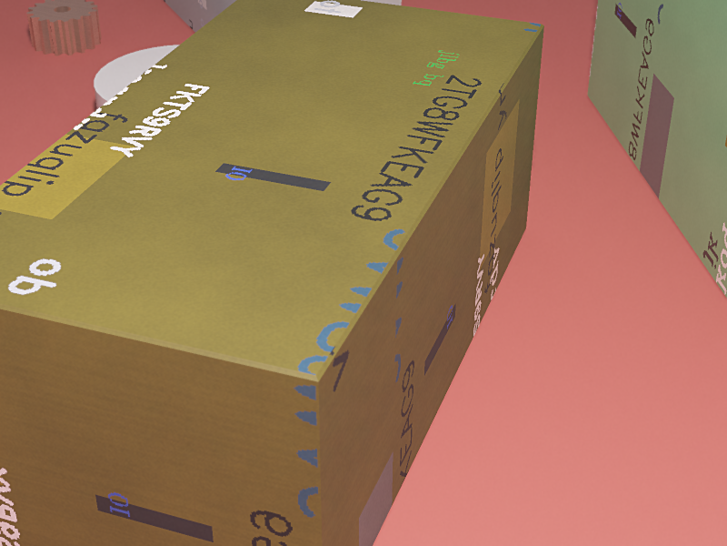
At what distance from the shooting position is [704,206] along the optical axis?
1.310ft

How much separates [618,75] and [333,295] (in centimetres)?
26.1

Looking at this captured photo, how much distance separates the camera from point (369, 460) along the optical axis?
27.6 cm

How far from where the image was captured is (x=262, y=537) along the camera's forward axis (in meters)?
0.258

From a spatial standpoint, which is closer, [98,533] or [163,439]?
[163,439]

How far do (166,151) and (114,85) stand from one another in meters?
0.184

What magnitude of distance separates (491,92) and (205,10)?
0.250 metres

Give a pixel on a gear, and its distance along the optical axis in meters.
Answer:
[64, 26], 0.546 meters

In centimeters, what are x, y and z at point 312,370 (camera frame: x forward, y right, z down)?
(23.0, -1.0, 1.9)

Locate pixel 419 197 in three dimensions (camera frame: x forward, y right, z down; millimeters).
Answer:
(288, 13, -18)

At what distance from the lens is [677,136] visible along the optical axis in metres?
0.419

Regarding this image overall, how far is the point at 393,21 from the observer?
15.08 inches

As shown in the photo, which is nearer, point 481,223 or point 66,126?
point 481,223

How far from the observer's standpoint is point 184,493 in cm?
25.9

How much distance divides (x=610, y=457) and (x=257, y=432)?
121 mm

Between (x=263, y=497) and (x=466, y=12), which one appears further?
(x=466, y=12)

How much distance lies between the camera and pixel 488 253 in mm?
366

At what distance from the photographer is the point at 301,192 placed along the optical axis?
28.9 cm
